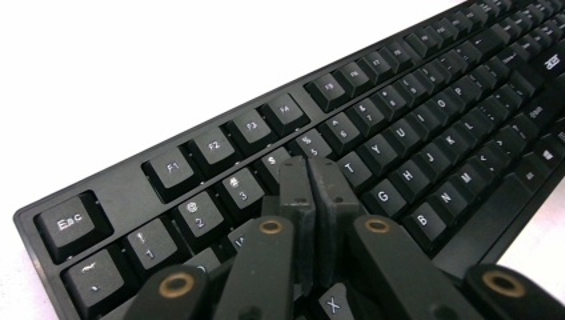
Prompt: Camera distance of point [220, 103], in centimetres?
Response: Its depth is about 15.7 centimetres.

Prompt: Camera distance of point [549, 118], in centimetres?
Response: Its depth is about 18.0 centimetres.

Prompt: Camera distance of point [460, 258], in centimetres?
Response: Its depth is about 12.5 centimetres.

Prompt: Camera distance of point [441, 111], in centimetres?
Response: Its depth is about 16.0 centimetres.

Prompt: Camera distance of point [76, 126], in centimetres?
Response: Its depth is about 13.4 centimetres.

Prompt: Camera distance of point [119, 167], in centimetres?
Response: Its depth is about 11.2 centimetres.

